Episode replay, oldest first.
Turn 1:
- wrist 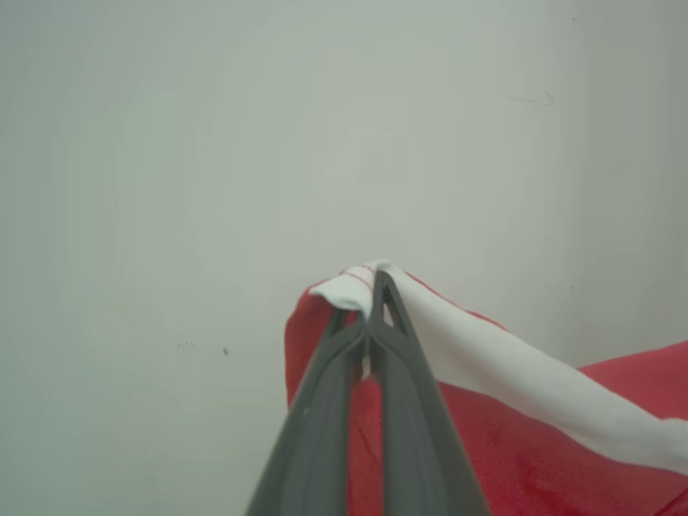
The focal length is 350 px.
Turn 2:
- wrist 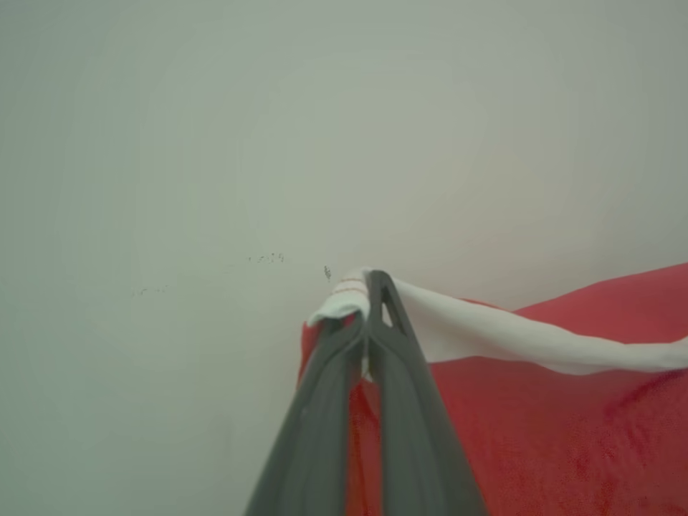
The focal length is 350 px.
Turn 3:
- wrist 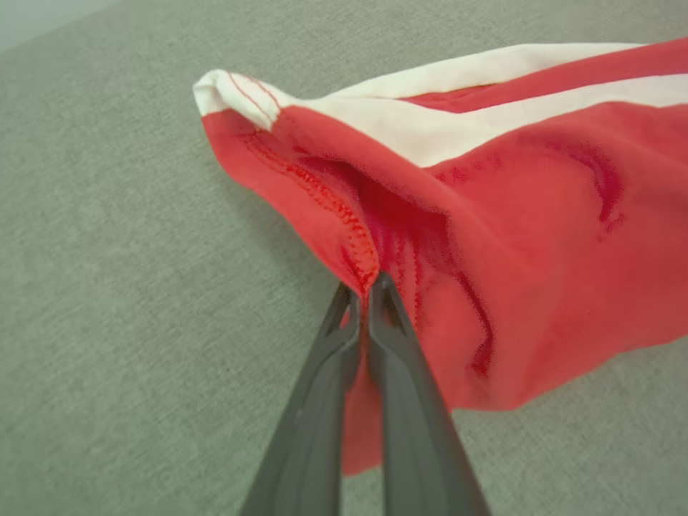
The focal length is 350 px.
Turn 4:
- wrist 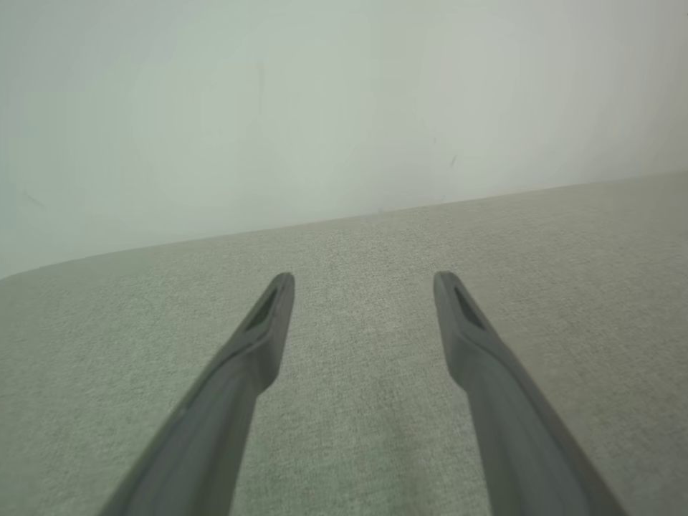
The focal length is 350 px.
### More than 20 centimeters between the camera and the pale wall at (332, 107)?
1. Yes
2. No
1

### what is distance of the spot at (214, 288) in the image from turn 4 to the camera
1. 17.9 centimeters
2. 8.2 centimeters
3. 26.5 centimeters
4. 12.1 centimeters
3

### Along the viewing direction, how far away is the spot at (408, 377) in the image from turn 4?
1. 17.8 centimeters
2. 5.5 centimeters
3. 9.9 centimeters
1

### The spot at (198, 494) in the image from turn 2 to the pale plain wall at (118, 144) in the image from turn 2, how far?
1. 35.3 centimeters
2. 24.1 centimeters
2

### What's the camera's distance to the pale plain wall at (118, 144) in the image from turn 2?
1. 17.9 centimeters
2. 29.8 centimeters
1

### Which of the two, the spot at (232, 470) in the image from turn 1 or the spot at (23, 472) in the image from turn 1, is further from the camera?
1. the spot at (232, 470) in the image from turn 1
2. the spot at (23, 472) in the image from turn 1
1

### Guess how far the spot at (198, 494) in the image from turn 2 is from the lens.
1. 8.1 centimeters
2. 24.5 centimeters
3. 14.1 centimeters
2

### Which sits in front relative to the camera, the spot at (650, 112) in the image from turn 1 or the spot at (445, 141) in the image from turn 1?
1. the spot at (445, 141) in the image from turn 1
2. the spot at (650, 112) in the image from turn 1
1

